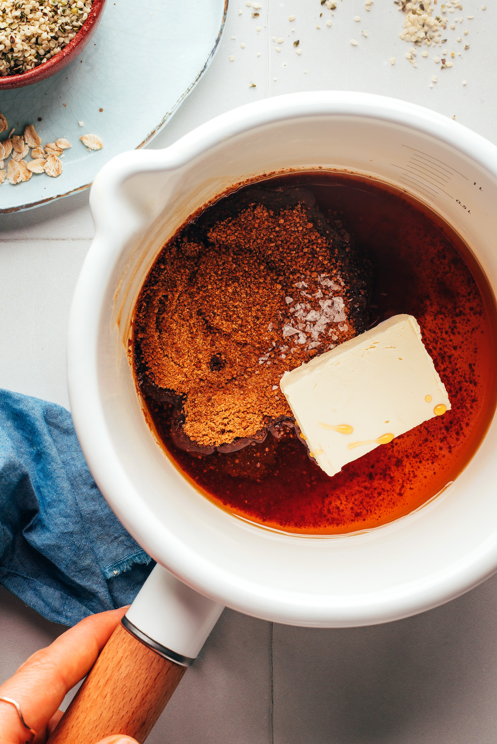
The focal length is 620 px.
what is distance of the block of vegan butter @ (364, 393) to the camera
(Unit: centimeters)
22.9 cm
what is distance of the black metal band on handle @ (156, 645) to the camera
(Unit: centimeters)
19.5 cm
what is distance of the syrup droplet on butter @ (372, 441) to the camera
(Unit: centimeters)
23.2 cm
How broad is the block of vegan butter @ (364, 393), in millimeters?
55 mm
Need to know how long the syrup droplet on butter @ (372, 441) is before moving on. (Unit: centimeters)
1.8 cm
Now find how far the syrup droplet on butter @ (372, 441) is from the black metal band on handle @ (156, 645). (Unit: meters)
0.103 m
